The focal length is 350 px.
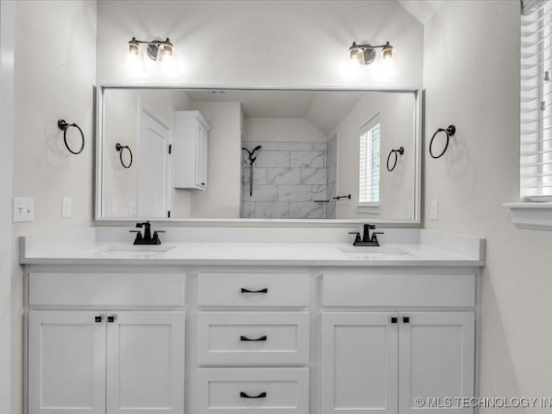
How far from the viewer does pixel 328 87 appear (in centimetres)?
215

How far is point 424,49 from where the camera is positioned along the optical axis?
215cm

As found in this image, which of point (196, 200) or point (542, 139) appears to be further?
point (196, 200)

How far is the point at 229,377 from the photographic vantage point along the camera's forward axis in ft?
5.16

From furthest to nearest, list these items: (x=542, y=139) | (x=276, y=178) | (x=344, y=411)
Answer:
(x=276, y=178) → (x=344, y=411) → (x=542, y=139)

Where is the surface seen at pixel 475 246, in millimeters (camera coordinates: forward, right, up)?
(1572, 906, -180)

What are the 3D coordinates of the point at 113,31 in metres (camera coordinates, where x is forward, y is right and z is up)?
(2.14, -0.99, 1.06)

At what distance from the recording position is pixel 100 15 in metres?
2.14

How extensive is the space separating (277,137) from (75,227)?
49.3 inches

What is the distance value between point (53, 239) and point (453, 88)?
7.03 feet

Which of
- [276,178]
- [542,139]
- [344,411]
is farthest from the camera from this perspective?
[276,178]

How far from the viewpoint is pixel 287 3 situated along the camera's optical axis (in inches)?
85.8

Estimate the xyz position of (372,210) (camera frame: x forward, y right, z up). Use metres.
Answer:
(2.16, 0.60, -0.02)

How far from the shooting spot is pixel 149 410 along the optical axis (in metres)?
1.57

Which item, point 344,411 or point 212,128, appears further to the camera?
point 212,128

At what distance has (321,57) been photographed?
2.18 metres

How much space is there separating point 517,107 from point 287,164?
1173mm

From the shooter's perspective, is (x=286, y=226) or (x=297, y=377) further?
(x=286, y=226)

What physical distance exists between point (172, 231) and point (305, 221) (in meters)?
0.82

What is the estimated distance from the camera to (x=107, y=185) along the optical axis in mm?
2149

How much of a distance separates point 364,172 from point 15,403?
2065 mm

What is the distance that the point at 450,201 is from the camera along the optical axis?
1834 mm

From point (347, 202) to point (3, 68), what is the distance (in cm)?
177
